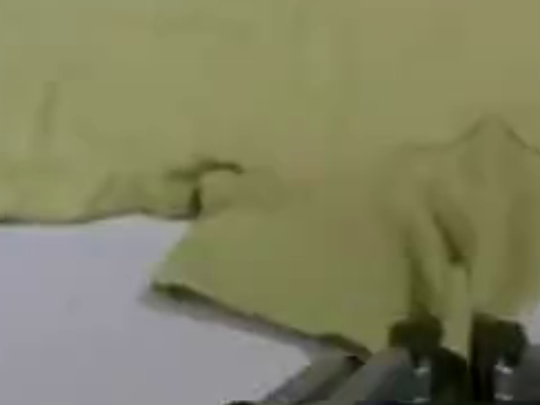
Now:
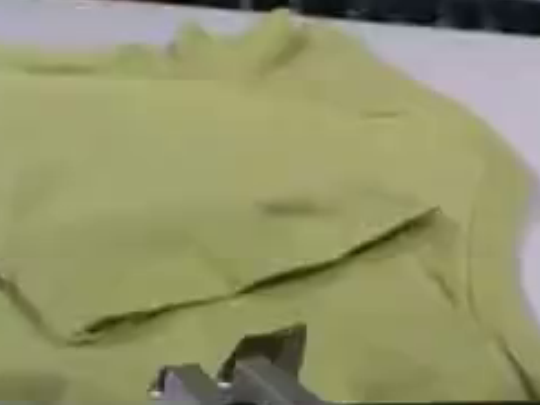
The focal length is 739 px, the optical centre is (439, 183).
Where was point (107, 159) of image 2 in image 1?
out of view
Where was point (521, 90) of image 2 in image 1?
out of view
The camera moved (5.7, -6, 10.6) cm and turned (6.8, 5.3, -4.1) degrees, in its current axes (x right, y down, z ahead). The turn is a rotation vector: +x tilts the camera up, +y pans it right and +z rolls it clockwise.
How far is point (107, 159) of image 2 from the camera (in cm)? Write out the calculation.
Same point in image 1: out of view, so can't triangulate
Depth by eye ≈ 36.0 cm
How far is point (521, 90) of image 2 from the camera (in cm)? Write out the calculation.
Same point in image 1: out of view, so can't triangulate
Depth by eye ≈ 49.6 cm
